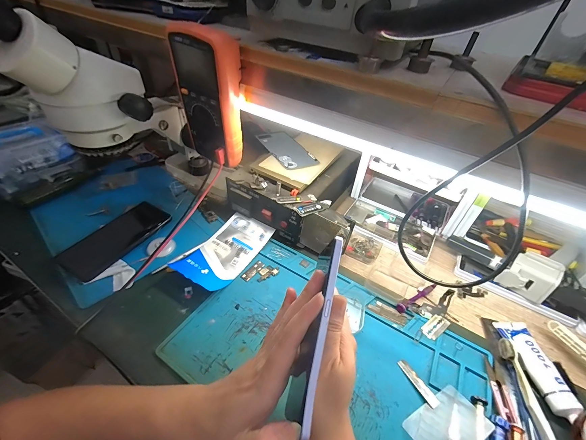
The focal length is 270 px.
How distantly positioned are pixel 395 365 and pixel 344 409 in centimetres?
16.0

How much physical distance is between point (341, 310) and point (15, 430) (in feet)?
1.072

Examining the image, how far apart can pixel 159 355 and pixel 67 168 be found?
1.505 ft

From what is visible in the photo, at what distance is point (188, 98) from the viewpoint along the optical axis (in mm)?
369

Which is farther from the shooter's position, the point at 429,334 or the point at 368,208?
the point at 368,208

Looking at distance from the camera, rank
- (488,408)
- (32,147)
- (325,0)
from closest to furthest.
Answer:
(325,0), (488,408), (32,147)

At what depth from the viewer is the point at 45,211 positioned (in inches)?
19.12

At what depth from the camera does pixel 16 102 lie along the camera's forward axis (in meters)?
0.685

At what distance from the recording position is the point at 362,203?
0.597 meters

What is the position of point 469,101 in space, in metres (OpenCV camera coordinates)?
(0.162, -0.108, 0.244)

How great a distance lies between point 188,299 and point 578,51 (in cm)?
54.7

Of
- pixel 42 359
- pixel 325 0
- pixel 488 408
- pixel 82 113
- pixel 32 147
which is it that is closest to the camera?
pixel 325 0

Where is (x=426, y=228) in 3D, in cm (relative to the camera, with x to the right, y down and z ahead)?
(26.1, 1.6, 52.3)

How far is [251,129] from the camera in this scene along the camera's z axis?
0.578 m

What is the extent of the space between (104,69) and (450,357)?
0.579 meters

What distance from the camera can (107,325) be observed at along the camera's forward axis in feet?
1.181

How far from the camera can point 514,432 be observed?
29.1 cm

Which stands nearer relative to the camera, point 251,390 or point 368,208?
point 251,390

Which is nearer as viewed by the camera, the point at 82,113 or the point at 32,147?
the point at 82,113

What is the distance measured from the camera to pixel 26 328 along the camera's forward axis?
3.214 feet

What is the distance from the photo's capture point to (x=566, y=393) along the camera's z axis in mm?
316

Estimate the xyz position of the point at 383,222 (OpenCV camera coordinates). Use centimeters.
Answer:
(18.8, 0.5, 55.3)

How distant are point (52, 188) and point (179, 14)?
16.20 inches
